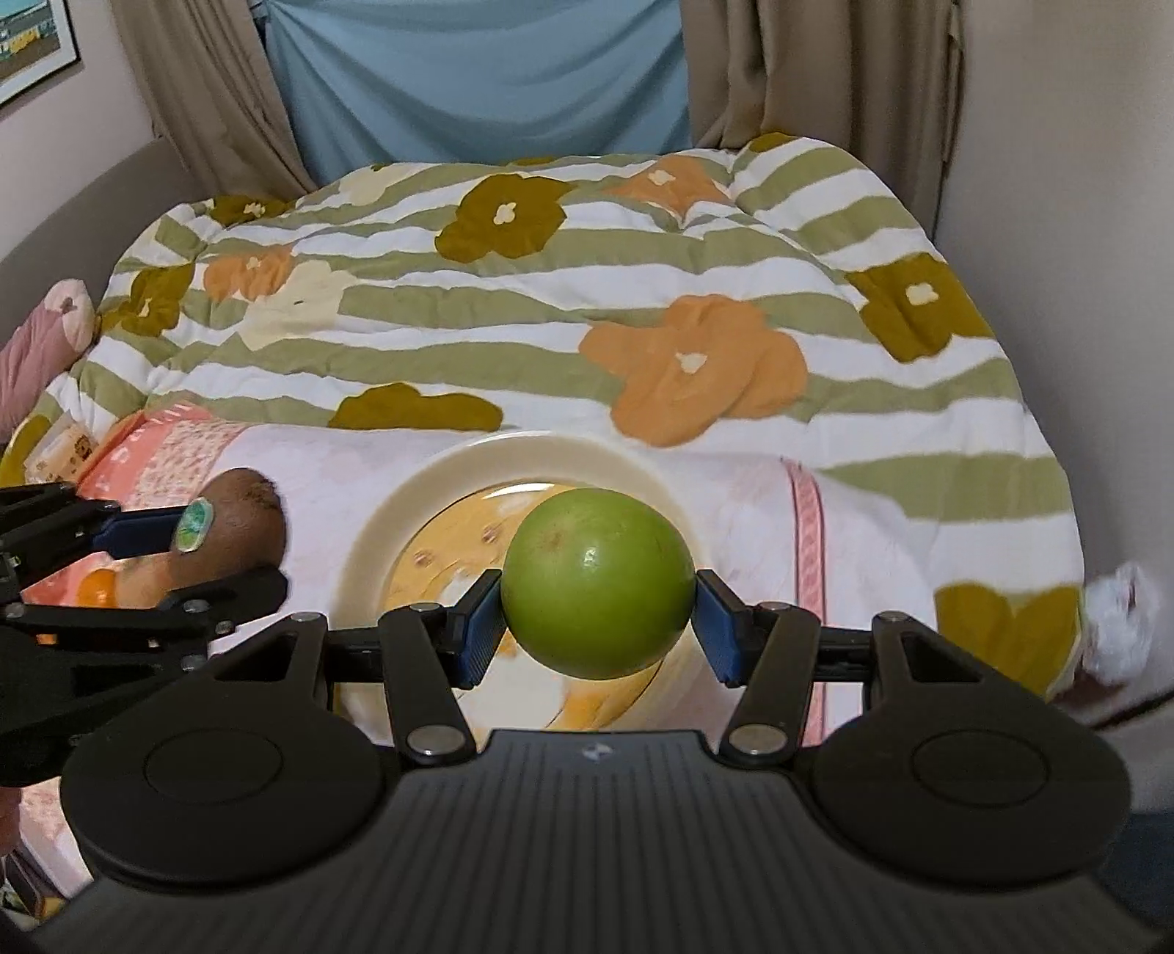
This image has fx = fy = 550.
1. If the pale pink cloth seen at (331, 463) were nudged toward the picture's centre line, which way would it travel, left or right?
Right
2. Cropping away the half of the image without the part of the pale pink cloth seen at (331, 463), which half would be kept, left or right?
Left
